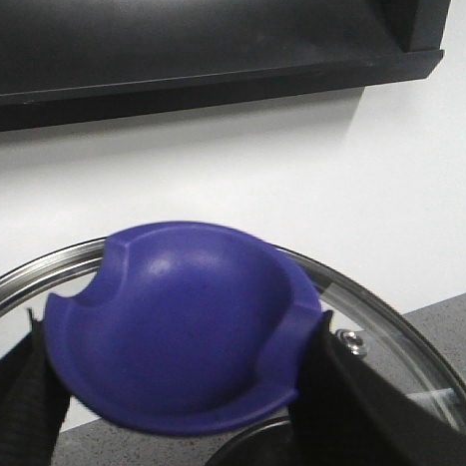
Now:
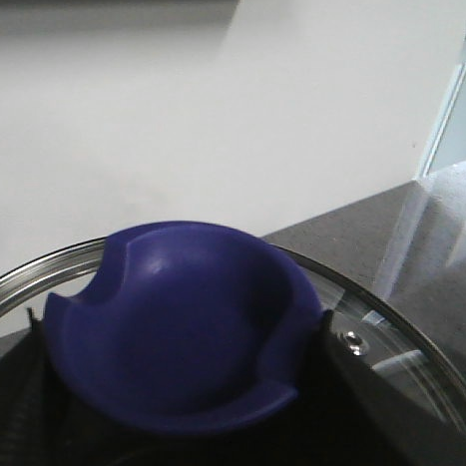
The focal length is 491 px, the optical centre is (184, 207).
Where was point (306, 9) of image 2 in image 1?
[425, 103]
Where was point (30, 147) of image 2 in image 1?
hidden
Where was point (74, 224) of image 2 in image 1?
hidden
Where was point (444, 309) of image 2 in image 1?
out of view
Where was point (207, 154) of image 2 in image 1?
[332, 239]
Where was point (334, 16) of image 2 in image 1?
[454, 106]
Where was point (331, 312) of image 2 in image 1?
on the gripper
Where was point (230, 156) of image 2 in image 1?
[354, 240]
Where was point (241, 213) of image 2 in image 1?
hidden
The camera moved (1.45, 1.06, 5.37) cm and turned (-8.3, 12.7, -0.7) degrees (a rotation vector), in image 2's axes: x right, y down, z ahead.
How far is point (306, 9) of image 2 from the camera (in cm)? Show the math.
Match in image 1: (425, 103)
Lens distortion: small
Corrected for the turn = (425, 103) rotated by (8.3, -12.7, 0.7) degrees = (309, 39)
Disparity in y = 39 − 9 = 30 px
Pixels from centre = 39 − 207 = -168 px
Depth = (focal length × move down − pixels from centre × move ahead) / disparity = (491 × 1.06 − (-168) × 5.37) / 30 = (520.46 − (-902.16)) / 30 = 1422.62 / 30 = 47.4 cm
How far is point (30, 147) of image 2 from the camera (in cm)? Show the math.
Match in image 1: hidden, so can't triangulate
Depth ≈ 37.4 cm
